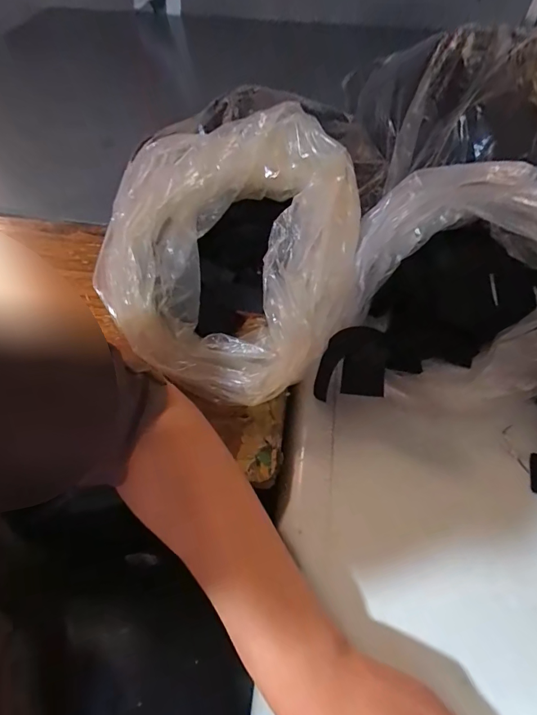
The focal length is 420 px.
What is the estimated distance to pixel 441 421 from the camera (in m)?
0.400

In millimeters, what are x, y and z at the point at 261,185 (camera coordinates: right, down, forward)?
(-8, -185, 451)

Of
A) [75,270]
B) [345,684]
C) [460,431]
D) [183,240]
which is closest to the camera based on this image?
[345,684]

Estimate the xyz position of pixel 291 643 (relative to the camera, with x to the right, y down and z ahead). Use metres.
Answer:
(0.014, 0.172, 0.251)

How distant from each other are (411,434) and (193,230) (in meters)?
0.301

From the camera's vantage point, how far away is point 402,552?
0.337 meters

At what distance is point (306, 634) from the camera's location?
0.253 meters

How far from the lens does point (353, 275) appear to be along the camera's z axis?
42.8 centimetres

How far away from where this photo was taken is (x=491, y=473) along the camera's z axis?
1.237 feet

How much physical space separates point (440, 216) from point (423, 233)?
2.1 cm

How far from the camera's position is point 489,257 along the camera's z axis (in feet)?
1.754

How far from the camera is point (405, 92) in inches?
22.90

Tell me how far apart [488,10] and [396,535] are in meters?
1.467

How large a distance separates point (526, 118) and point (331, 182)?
293mm

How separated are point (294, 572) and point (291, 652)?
4.3cm

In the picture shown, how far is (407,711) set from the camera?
0.781 ft

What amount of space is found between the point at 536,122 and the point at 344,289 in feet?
1.089

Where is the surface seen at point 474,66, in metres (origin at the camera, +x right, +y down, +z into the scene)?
(0.265, -0.376, 0.548)

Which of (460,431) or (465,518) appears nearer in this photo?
(465,518)

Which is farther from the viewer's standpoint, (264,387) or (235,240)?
(235,240)

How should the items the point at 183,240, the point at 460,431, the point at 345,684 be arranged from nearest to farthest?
1. the point at 345,684
2. the point at 460,431
3. the point at 183,240

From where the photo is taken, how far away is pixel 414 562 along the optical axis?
33.2 cm

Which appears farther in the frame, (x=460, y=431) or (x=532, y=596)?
(x=460, y=431)
